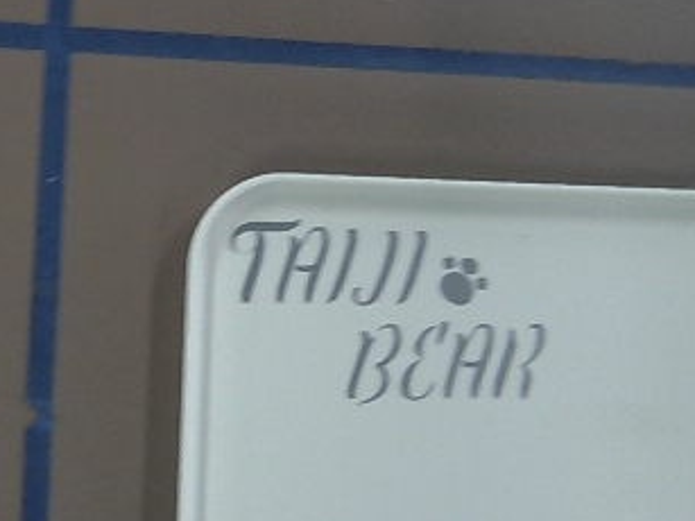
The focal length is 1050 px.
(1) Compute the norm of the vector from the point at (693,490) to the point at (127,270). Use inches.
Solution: 9.7
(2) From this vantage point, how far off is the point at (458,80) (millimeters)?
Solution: 425
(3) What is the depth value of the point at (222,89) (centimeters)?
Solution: 39.5
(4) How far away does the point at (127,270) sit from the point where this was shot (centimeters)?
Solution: 38.3
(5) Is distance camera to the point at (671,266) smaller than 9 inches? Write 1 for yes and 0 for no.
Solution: 0
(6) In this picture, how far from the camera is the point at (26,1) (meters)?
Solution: 0.371
